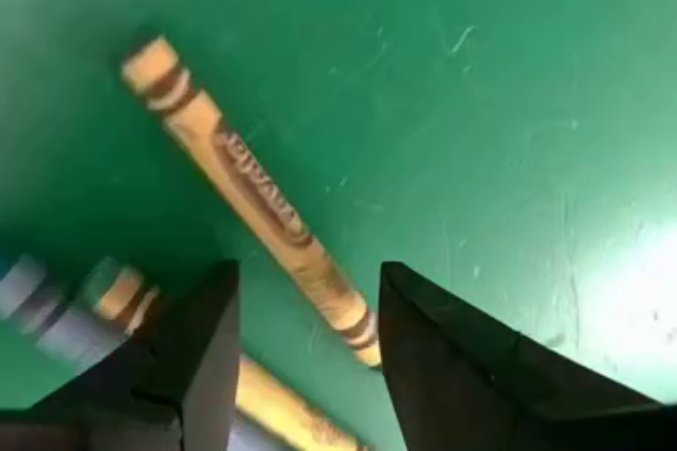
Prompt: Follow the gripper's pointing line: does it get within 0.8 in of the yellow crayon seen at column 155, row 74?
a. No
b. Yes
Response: a

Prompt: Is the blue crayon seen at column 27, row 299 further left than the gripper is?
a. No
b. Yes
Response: b

